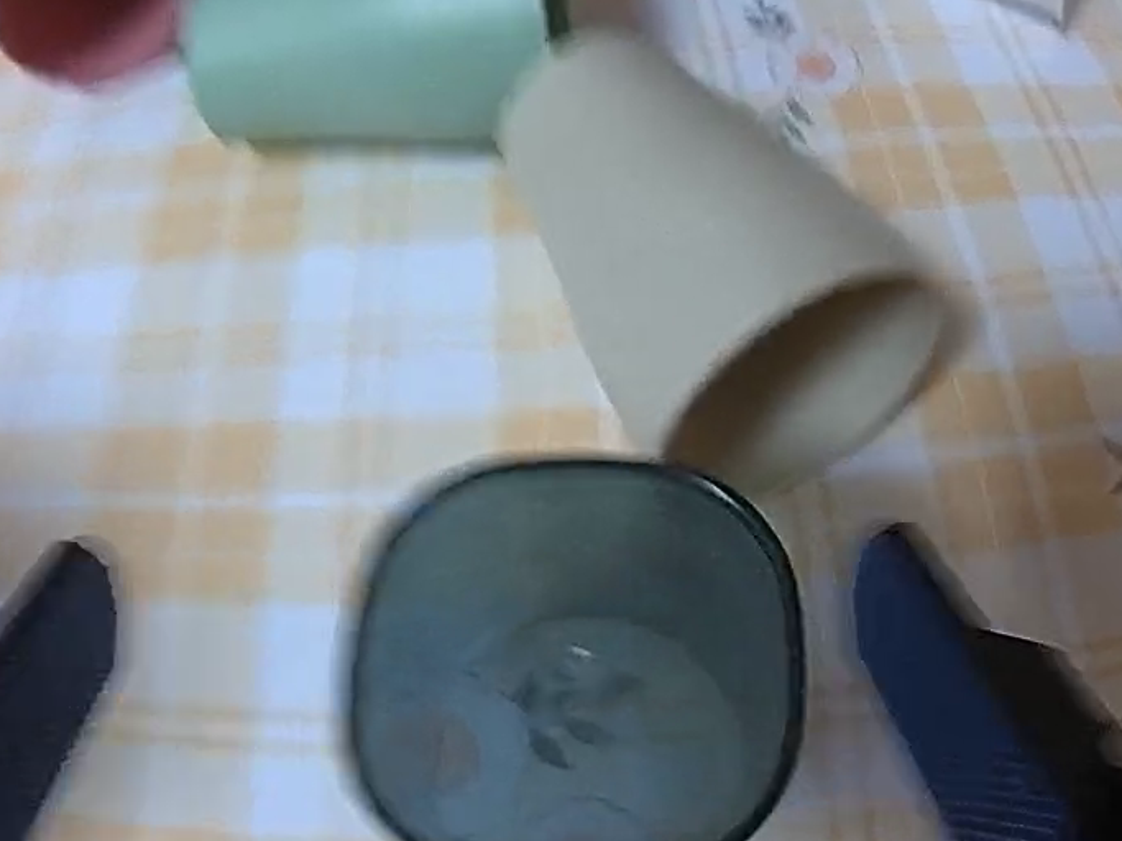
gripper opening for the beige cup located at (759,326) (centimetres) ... 6.5
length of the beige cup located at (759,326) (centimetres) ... 12.1
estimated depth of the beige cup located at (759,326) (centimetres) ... 17.9
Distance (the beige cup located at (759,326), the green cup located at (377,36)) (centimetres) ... 13.8
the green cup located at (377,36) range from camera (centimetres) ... 26.5
